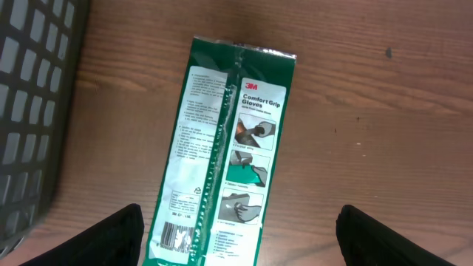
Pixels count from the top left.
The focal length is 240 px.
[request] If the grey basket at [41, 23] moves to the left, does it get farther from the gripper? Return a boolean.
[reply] true
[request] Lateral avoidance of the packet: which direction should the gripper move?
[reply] right
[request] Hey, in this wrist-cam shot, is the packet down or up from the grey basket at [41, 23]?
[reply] down
